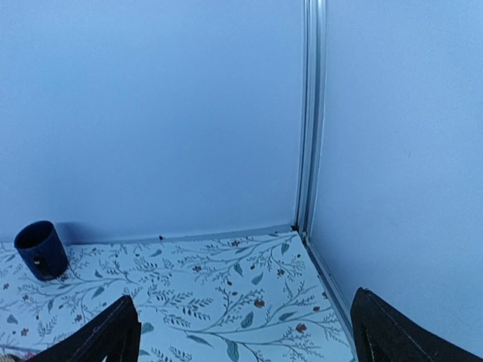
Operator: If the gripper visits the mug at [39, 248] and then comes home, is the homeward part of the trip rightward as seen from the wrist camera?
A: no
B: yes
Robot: B
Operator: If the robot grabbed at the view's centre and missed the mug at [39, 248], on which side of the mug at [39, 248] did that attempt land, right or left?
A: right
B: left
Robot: A
